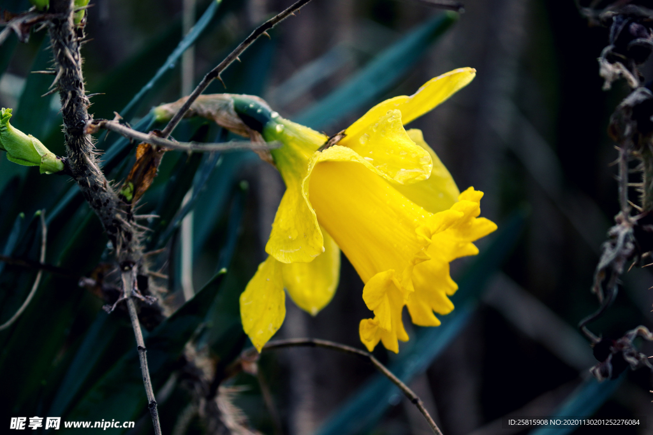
- distance from camera to the yellow petal at (294, 204): 11.5 cm.
